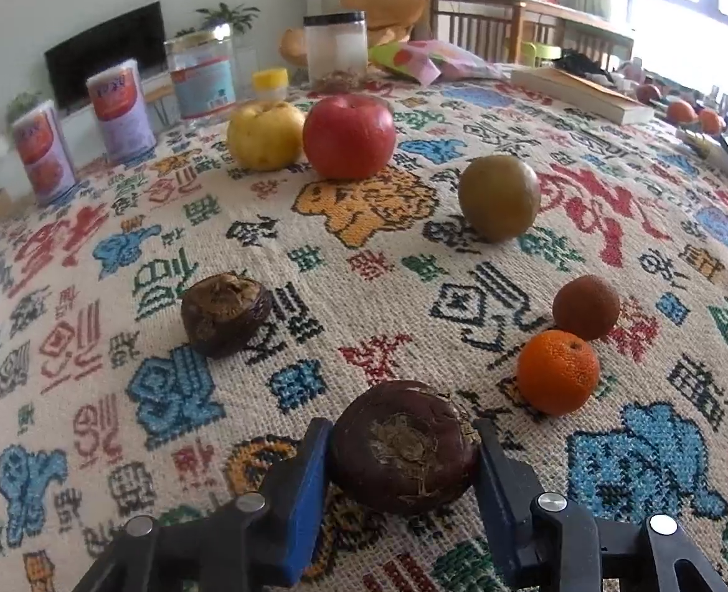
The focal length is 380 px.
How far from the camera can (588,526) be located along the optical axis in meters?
0.057

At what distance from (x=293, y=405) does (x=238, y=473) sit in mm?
34

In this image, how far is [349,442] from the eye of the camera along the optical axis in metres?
0.099

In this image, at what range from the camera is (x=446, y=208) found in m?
0.238

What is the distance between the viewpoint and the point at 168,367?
0.160 metres

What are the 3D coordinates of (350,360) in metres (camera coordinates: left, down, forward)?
(0.006, 0.026, 0.156)

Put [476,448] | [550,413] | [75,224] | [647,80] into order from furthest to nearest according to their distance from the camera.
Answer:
[647,80] > [75,224] > [550,413] > [476,448]

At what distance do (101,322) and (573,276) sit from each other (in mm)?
267

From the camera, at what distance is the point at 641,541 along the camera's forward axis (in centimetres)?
5.3

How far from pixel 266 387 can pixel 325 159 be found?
0.165 metres

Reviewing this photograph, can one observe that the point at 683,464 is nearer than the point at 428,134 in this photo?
Yes

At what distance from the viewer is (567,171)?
0.921 ft

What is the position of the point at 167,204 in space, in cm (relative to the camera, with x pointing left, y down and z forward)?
(16.0, -7.7, 27.7)

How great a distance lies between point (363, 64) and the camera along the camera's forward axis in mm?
466

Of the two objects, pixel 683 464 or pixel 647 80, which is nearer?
pixel 683 464

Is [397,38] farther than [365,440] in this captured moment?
Yes

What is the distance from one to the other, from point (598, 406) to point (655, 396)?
0.032 m

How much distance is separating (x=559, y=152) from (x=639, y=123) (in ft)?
0.936

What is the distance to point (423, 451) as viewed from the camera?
0.095 m

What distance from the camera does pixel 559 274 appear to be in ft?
0.612

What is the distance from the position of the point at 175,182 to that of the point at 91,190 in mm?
141

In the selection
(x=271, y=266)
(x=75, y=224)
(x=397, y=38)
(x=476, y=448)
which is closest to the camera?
(x=476, y=448)

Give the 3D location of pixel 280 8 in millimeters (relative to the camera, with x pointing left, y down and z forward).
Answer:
(648, -2087, 2166)
